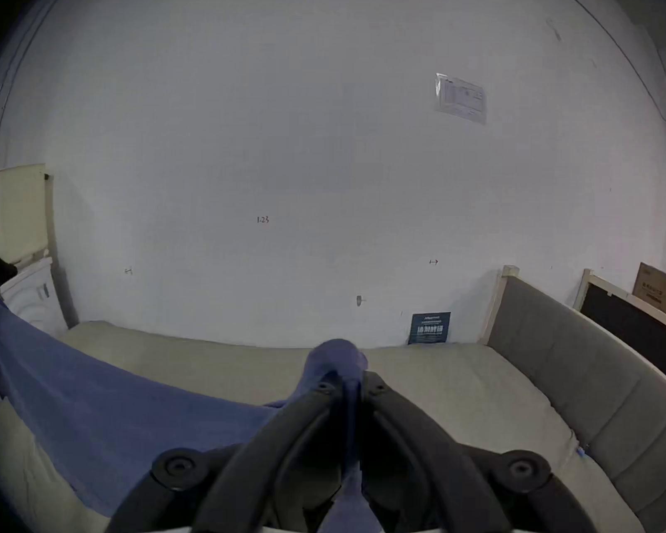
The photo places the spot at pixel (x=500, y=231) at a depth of 0.780 m.
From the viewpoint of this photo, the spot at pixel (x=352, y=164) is 0.706 m away.
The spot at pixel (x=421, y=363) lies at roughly 0.764 m from the camera.
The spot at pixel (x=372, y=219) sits 0.761 m from the camera.
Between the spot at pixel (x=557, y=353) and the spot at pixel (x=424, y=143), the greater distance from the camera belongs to the spot at pixel (x=424, y=143).
